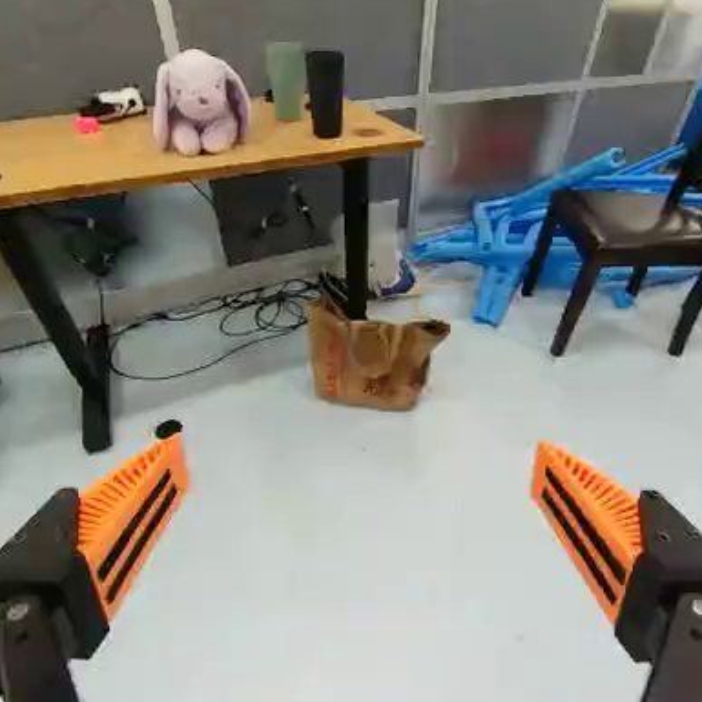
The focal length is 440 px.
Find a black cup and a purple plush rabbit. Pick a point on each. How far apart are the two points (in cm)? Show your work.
Black cup: at (325, 95), depth ≈ 97.4 cm
Purple plush rabbit: at (201, 103), depth ≈ 87.2 cm
Gap across the image ≈ 25.1 cm
Depth gap = 97.4 - 87.2 = 10.2 cm
Total distance = √(gap across the image² + depth gap²) = √(25.1² + 10.2²) = 27.1 cm
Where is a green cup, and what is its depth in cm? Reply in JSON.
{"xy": [287, 81], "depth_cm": 108.2}
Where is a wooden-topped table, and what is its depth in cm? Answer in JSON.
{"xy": [57, 168], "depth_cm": 87.2}
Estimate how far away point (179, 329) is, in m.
1.623
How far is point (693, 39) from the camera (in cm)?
209.3
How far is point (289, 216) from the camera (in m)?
1.685
